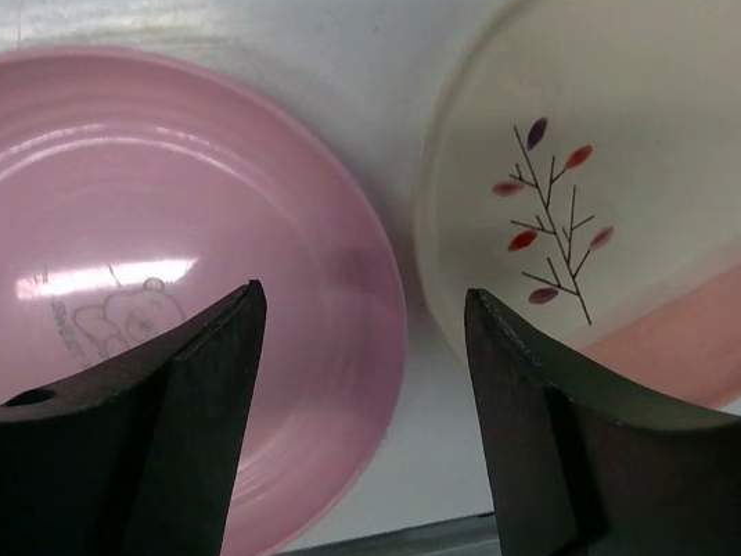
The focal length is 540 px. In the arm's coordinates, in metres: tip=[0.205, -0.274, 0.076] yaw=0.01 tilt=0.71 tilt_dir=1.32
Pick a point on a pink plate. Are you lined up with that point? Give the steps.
Pink plate: pixel (123, 186)
Going straight down, the gripper lands at: (335, 245)
Offset right in the picture ≈ -0.077 m
Offset up in the picture ≈ 0.024 m
Picture right, in the arm's axes = (cos(yaw), sin(yaw)) = (cos(0.01), sin(0.01)) = (1.000, 0.010)
Picture up, in the arm's axes = (-sin(yaw), cos(yaw)) = (-0.010, 1.000)
Move = offset right × picture right + offset up × picture up = -0.077 × (1.000, 0.010) + 0.024 × (-0.010, 1.000) = (-0.077, 0.023) m
New position = tip + move = (0.205, -0.274) + (-0.077, 0.023) = (0.128, -0.251) m
Length of the move = √((-0.077)² + 0.023²) = 0.080 m
Lined up (within 0.02 m)? 0.080 ≥ 0.02, so no
